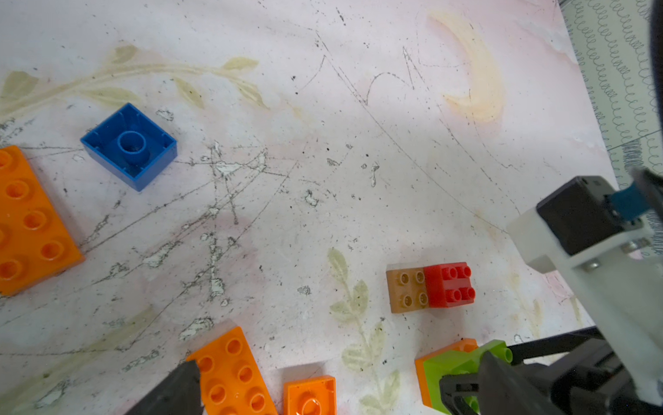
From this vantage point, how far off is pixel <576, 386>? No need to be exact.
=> The camera is 13 centimeters from pixel <576, 386>.
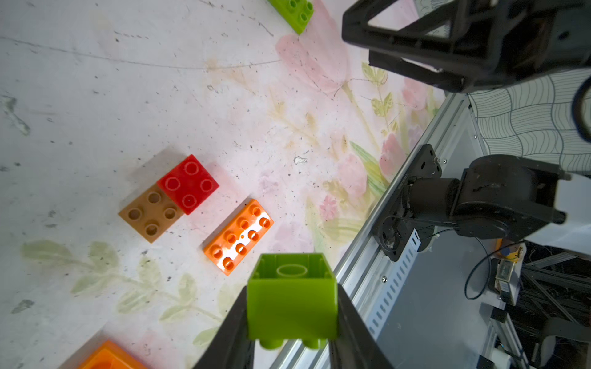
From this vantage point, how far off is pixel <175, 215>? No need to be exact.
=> The camera is 17 centimeters from pixel <175, 215>.
